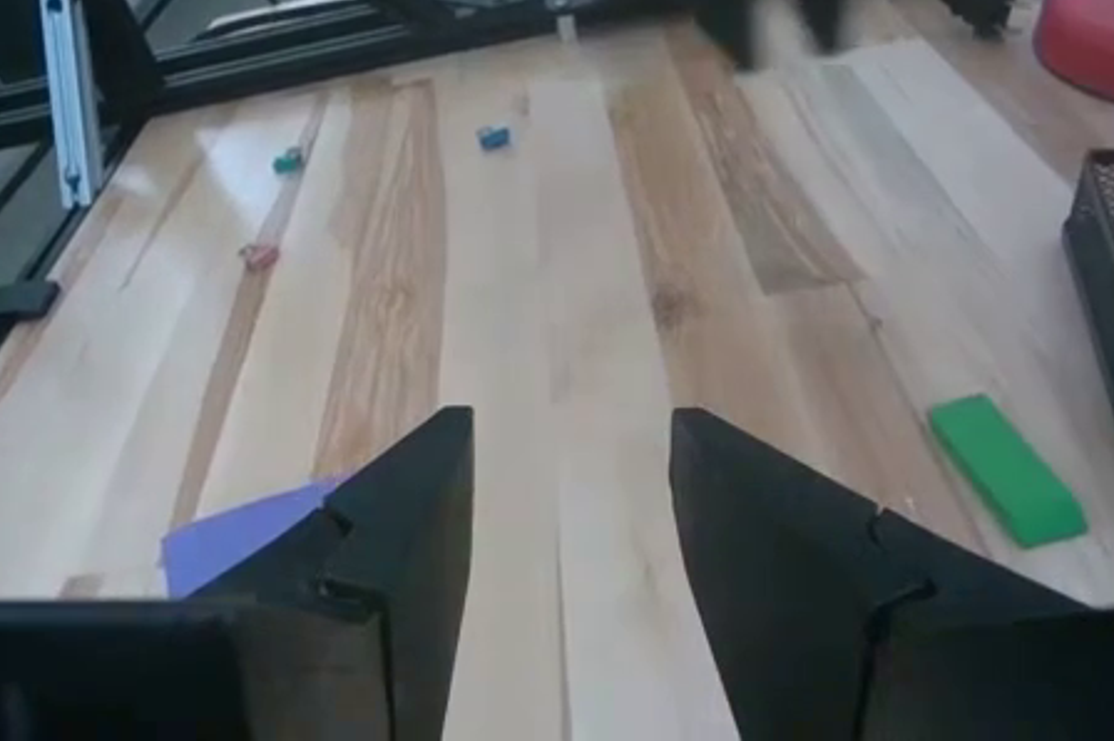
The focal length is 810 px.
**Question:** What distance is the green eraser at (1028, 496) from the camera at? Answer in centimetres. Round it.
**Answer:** 23 cm

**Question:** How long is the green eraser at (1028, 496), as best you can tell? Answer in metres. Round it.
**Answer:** 0.05 m

